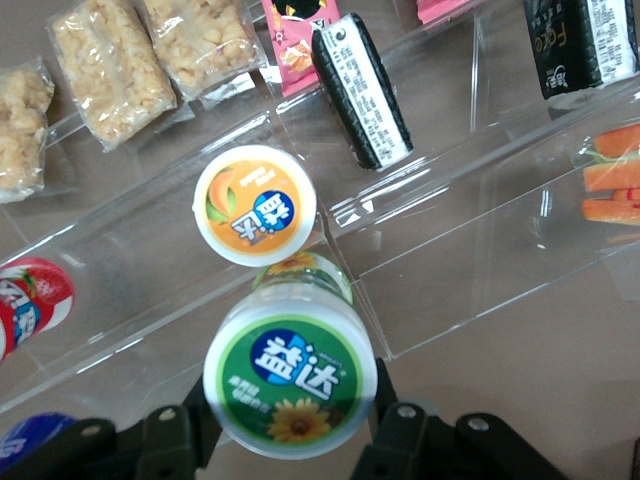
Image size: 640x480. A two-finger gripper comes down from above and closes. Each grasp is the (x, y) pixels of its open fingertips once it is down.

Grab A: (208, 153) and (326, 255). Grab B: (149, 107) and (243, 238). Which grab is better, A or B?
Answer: A

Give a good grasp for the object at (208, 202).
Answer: [[219, 138], [309, 264]]

